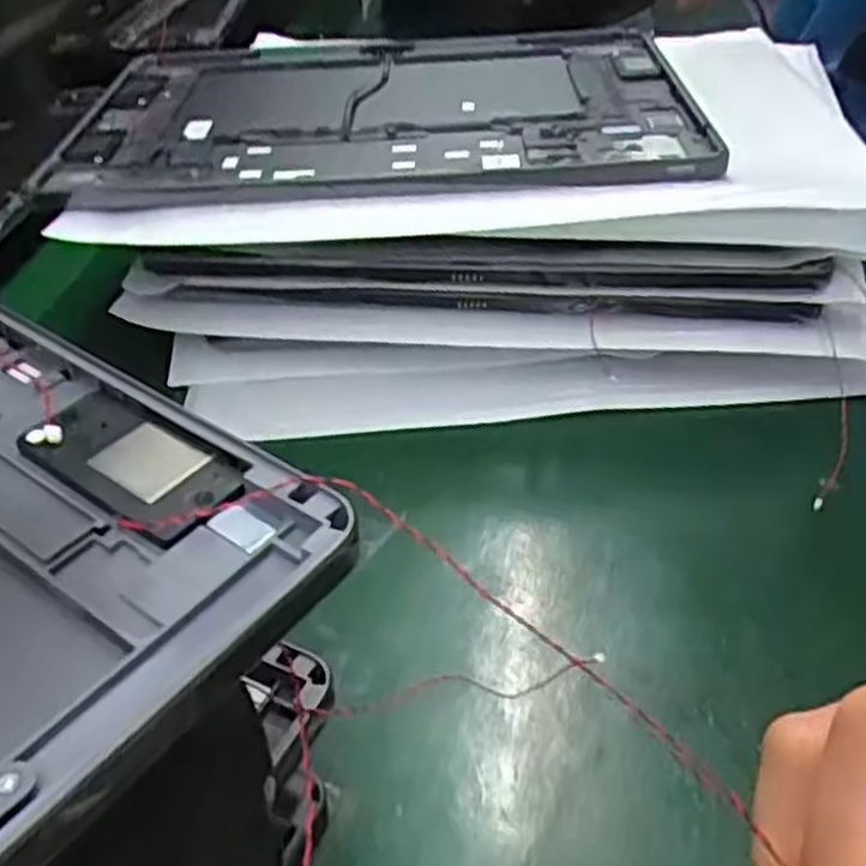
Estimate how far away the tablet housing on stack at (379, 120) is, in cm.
39.7
